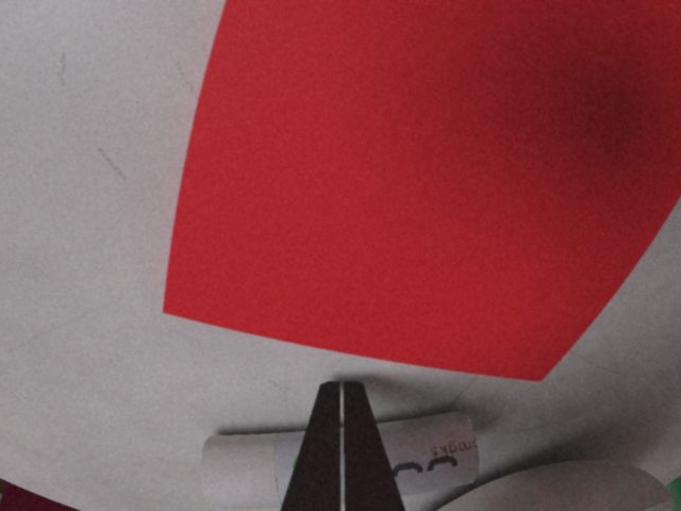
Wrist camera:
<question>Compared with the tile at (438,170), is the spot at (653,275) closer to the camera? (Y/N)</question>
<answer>N.</answer>
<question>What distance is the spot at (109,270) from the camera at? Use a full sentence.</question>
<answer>The spot at (109,270) sits 2.7 in from the camera.</answer>
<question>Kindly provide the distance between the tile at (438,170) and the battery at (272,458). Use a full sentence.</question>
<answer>Taking depth into account, the tile at (438,170) and the battery at (272,458) are 3.0 in apart.</answer>
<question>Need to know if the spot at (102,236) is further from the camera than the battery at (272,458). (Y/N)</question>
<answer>N.</answer>
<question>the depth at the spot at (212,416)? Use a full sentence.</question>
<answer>In camera coordinates, the spot at (212,416) has a depth of 3.8 in.</answer>
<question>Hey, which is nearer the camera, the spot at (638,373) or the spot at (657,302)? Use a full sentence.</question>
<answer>Between the spot at (638,373) and the spot at (657,302), the lens is nearest to the spot at (657,302).</answer>
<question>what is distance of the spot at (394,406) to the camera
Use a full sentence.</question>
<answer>Measured from the camera, the spot at (394,406) is 3.9 in away.</answer>
